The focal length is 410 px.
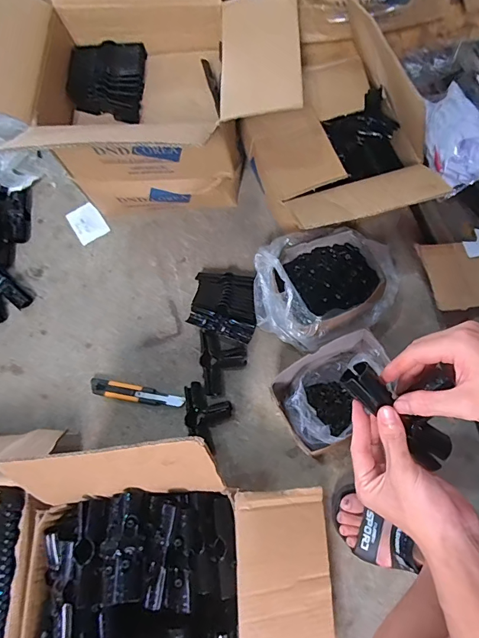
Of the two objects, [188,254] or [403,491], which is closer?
[403,491]

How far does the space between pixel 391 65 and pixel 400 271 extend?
36.2 centimetres

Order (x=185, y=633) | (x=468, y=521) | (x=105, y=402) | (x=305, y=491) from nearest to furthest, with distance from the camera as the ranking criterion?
(x=468, y=521) → (x=185, y=633) → (x=305, y=491) → (x=105, y=402)

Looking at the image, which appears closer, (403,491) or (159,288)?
(403,491)

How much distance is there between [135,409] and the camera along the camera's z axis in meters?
0.819

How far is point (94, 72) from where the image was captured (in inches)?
33.81

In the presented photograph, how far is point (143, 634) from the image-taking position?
1.706ft

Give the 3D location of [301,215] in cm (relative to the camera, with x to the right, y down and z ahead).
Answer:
(11.0, -16.6, 67.3)

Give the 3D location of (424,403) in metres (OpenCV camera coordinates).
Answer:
(0.163, 0.075, 0.327)

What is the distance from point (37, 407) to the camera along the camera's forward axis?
2.820 ft

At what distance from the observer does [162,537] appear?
1.840 ft

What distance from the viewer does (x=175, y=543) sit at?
1.838 ft

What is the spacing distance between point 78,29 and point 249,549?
3.133ft

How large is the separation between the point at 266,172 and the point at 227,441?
0.510 m

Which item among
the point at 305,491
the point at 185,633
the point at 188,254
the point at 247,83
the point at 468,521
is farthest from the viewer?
the point at 188,254

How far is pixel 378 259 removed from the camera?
75.8 centimetres

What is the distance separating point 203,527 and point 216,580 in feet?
0.237

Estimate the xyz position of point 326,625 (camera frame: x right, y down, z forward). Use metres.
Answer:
(0.126, 0.439, 0.537)

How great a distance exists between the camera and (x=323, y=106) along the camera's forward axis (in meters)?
0.858

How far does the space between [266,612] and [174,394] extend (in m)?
0.405

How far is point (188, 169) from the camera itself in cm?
80.9

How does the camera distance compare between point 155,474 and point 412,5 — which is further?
point 412,5

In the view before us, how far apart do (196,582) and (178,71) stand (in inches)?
35.27
